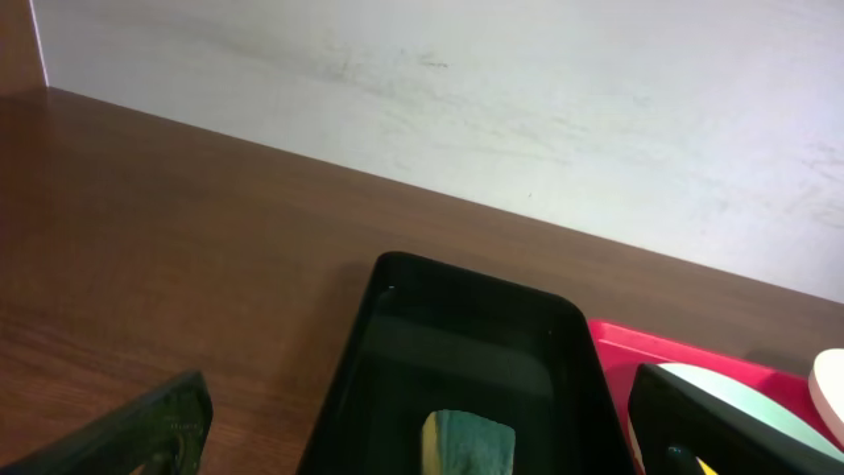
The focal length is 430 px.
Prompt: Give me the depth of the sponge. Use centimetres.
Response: roughly 24.7 cm

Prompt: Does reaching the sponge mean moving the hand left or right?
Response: right

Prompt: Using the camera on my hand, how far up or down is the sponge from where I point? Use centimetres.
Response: down 14.3 cm

